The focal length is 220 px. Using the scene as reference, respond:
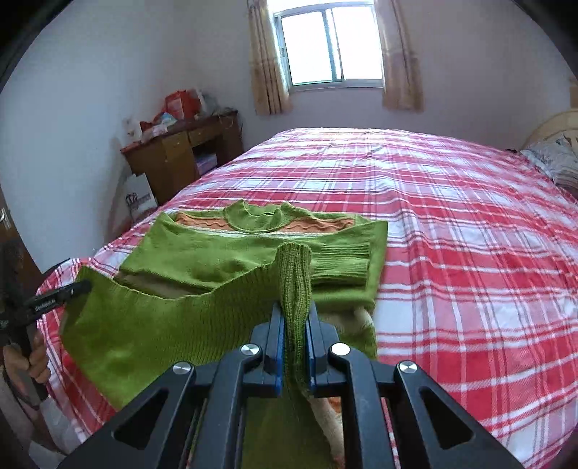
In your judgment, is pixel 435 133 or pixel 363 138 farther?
pixel 435 133

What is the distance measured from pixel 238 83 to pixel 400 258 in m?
2.520

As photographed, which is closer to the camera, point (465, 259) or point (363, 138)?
point (465, 259)

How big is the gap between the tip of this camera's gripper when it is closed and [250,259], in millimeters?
176

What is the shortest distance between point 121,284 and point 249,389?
1.120 ft

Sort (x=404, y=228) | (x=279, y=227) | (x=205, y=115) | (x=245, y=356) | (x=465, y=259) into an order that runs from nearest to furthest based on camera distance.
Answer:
(x=245, y=356)
(x=465, y=259)
(x=404, y=228)
(x=279, y=227)
(x=205, y=115)

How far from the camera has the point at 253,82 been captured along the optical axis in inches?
68.92

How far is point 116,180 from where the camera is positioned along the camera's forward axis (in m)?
1.449

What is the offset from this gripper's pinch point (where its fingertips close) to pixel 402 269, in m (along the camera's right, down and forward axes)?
(0.142, -0.008, 0.132)

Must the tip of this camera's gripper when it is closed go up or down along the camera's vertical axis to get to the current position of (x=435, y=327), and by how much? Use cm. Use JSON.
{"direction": "down", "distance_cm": 4.4}

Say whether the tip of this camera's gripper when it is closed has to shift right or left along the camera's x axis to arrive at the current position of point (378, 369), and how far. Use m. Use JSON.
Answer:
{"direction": "right", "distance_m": 0.029}

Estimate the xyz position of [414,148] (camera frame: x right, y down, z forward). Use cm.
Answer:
(49.7, -40.3, 73.0)

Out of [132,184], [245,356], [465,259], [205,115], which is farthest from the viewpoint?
[205,115]

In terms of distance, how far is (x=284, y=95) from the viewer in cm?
179.5

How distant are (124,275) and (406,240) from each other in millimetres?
453

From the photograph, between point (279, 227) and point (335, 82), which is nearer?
point (279, 227)

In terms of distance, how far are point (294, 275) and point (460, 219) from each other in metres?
0.384

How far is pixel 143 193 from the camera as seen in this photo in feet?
5.221

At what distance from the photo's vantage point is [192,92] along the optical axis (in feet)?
5.775

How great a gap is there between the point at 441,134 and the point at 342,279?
2211mm

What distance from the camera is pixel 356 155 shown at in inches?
26.37

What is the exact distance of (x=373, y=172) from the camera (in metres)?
0.509

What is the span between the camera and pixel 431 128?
1.562m

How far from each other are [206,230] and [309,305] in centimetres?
33.8

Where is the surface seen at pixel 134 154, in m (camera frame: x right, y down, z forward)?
(-1.359, -0.808, 1.436)

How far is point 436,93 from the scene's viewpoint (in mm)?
1326

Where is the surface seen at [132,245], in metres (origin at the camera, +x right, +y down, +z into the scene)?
(-0.344, -0.006, 0.392)
